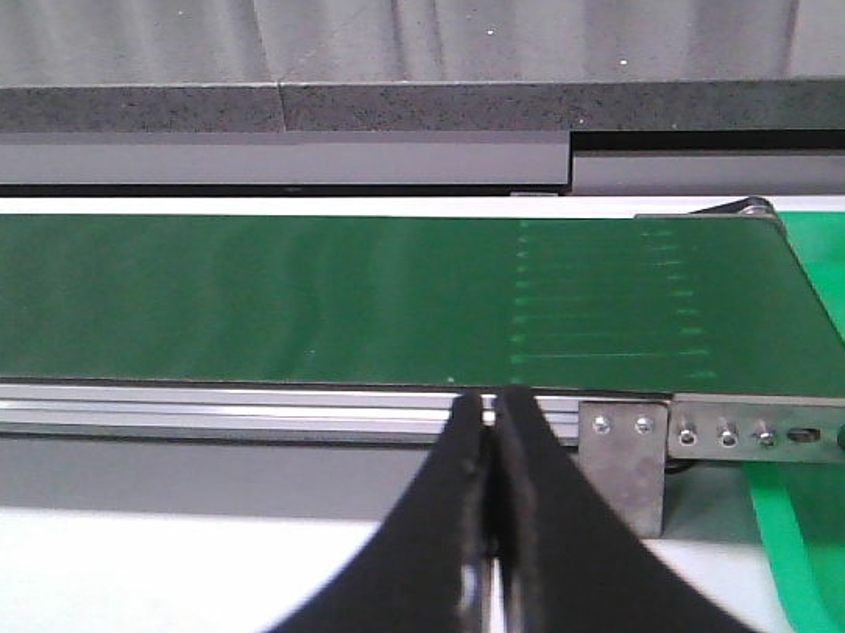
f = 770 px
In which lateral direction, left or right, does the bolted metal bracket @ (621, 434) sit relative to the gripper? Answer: Right for the bolted metal bracket @ (621, 434).
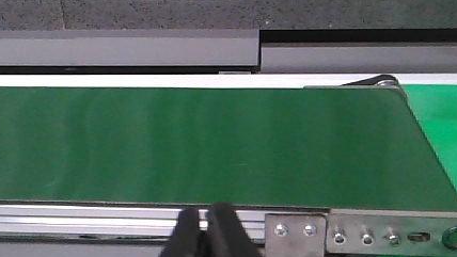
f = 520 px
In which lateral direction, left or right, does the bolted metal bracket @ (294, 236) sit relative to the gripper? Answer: Right for the bolted metal bracket @ (294, 236).
